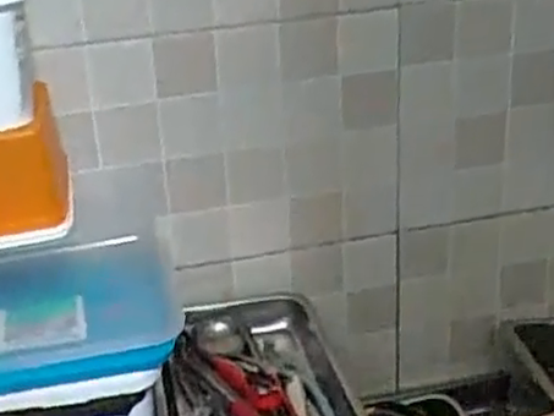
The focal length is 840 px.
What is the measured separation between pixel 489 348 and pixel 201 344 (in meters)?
0.444

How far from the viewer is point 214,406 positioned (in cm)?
92.2

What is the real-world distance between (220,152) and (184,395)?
0.289m

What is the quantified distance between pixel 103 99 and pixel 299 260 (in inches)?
13.35

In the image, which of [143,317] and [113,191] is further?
[113,191]

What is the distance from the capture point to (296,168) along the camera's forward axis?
1.059m

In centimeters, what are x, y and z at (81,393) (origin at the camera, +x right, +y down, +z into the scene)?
(-18.5, 17.5, 79.2)

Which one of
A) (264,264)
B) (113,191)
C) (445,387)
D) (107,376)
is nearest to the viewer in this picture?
(107,376)

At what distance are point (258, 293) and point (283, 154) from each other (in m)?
0.188

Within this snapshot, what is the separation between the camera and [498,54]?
1.017m

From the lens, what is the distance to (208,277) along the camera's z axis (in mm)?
1073

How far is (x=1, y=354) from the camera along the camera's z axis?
80.4 centimetres

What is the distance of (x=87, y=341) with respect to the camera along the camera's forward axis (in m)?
0.812

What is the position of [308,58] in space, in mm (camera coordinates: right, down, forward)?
(38, -181, 1009)

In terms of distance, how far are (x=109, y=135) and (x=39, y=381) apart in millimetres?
309

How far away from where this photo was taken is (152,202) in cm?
100.8

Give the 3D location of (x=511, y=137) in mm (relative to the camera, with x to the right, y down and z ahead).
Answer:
(298, -90, 1089)

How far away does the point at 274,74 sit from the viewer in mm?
999

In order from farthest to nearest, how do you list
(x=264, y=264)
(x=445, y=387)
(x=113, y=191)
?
(x=445, y=387) → (x=264, y=264) → (x=113, y=191)

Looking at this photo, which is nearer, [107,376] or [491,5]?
[107,376]

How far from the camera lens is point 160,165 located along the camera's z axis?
0.992m

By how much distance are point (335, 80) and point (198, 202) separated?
22.8 cm

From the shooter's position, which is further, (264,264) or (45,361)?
(264,264)
